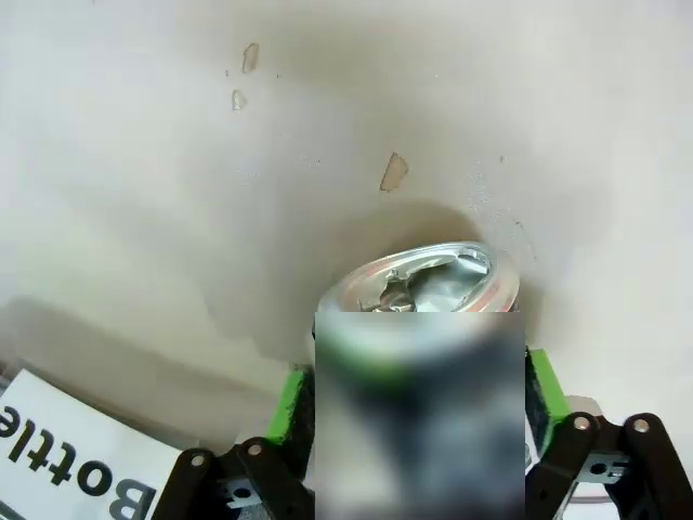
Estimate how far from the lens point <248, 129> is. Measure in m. 0.114 m.
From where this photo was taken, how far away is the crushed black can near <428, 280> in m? 0.123 m.
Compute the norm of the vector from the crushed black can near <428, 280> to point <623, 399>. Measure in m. 0.134 m.
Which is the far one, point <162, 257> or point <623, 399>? Point <623, 399>.
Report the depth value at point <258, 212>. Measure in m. 0.124 m.
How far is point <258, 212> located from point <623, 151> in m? 0.130 m.
